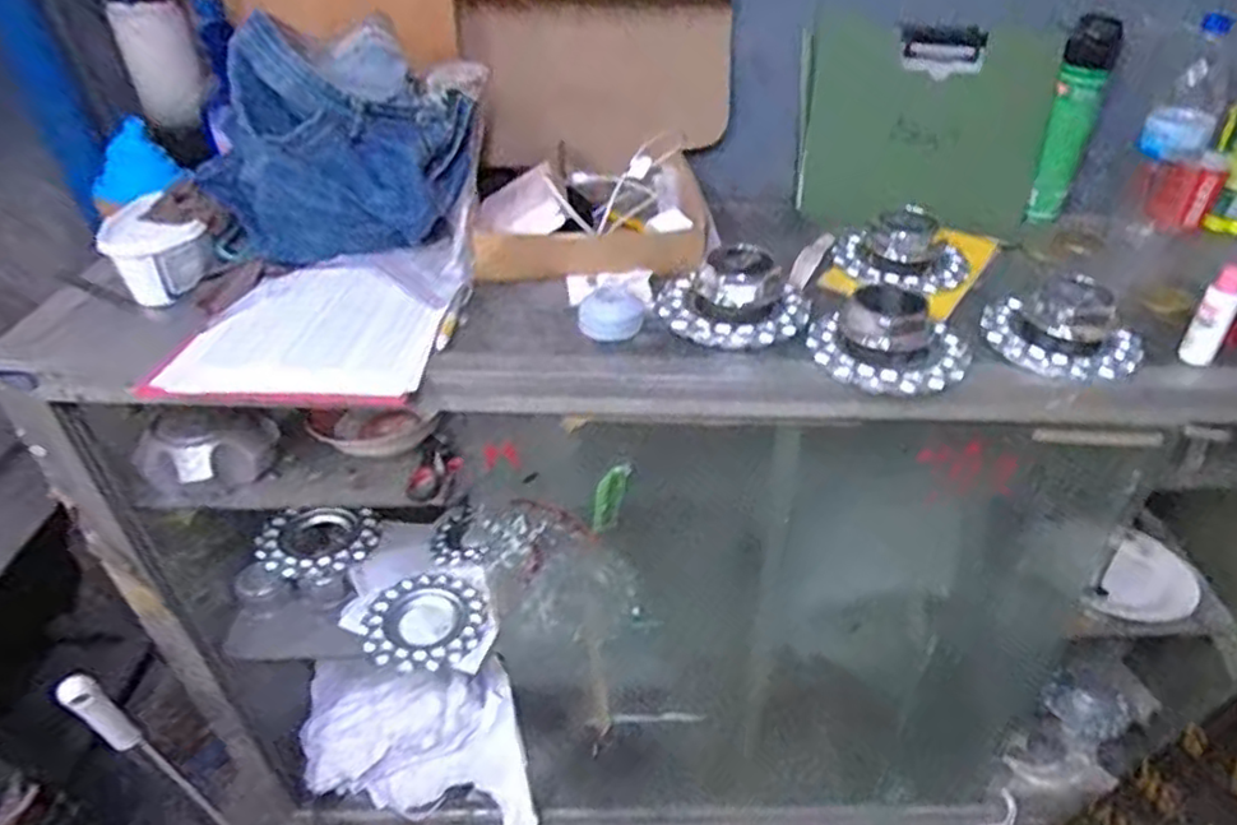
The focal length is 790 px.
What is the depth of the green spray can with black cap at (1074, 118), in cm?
102.5
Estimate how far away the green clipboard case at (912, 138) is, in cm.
103.5
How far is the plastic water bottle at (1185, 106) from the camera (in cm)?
97.1
